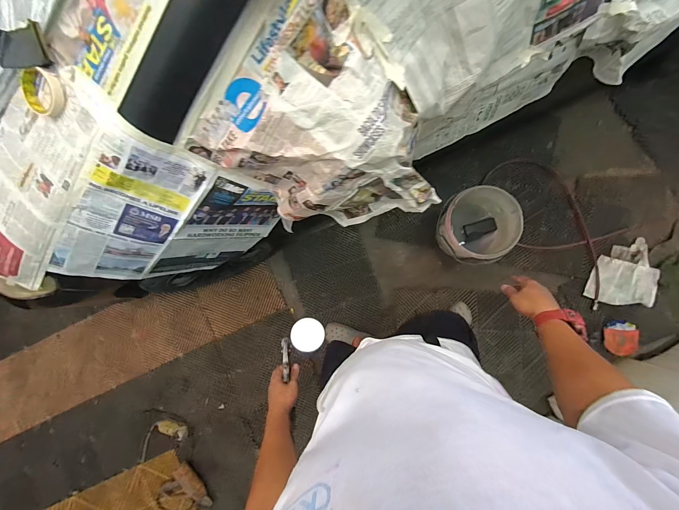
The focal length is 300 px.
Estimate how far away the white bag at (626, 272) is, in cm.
142.6
